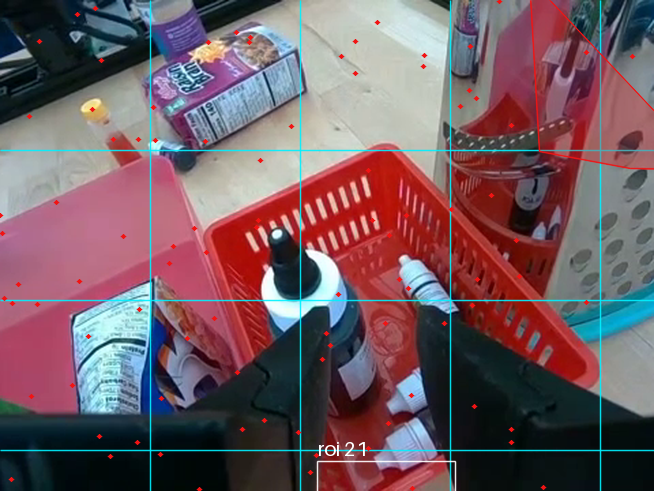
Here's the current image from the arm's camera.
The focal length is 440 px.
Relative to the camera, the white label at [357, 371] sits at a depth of 0.17 m.
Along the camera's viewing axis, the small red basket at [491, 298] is 0.19 m out.
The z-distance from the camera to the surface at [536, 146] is 0.15 m.
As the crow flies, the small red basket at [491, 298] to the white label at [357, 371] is 0.06 m.
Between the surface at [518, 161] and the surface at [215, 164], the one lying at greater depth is the surface at [215, 164].
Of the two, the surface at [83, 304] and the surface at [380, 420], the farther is the surface at [83, 304].
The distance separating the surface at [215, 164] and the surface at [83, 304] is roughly 0.14 m.
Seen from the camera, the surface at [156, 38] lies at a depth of 0.39 m.
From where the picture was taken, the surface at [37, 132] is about 0.44 m away.
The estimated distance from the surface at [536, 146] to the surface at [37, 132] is 0.47 m.
